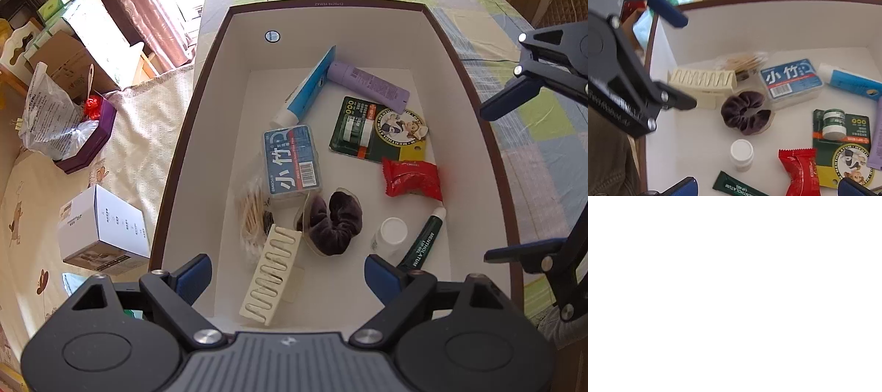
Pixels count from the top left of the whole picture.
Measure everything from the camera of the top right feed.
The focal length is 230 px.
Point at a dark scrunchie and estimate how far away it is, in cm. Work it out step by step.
Position in the image: (742, 109)
Endpoints: (737, 94), (755, 134)
Apparent size = √((755 - 737)² + (134 - 94)²) = 44 px
Actual size ≈ 5.3 cm
Distance = focal length · actual size / apparent size = 230 · 5.3 / 44 = 27.7 cm
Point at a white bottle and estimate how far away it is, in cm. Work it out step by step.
Position in the image: (741, 153)
Endpoints: (730, 155), (753, 155)
Apparent size = 753 - 730 = 23 px
Actual size ≈ 2.5 cm
Distance = focal length · actual size / apparent size = 230 · 2.5 / 23 = 25.0 cm
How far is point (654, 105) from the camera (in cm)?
13.9
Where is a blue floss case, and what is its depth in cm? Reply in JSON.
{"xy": [789, 81], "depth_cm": 30.0}
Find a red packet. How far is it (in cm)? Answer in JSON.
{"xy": [800, 176], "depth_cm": 24.9}
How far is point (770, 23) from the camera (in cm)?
29.8
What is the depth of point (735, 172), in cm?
27.6
